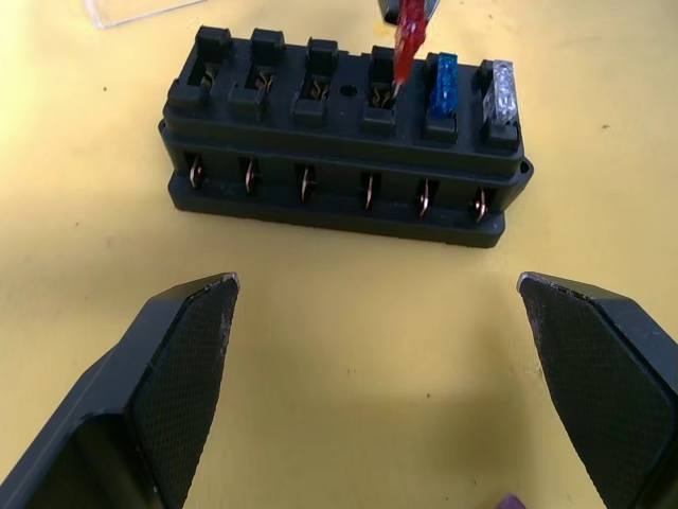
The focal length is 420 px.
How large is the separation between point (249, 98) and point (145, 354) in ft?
0.219

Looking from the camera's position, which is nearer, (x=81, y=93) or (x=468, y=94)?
(x=468, y=94)

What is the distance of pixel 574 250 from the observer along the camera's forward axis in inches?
4.78

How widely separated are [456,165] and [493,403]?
59 mm

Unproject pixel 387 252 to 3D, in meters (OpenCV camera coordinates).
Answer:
(0.014, 0.001, 0.119)

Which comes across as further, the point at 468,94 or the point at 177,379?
the point at 468,94

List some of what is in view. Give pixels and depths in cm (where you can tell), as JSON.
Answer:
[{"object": "grey fuse", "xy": [501, 93], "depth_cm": 10.6}, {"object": "clear cover", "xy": [138, 9]}, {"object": "blue fuse", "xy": [443, 87], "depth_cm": 10.5}]

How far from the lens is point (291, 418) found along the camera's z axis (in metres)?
0.095

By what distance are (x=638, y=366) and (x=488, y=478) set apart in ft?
0.148

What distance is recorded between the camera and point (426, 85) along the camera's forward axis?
0.375ft

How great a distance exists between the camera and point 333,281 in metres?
0.114

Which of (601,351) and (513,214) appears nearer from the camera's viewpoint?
(601,351)

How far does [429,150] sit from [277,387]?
2.69 inches

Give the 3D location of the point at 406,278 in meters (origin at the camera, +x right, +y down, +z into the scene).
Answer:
(0.019, 0.008, 0.116)

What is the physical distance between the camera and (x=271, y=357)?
0.101 meters

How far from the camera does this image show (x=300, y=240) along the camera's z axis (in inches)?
4.73

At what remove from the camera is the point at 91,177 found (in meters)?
0.126

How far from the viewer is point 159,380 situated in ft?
0.207
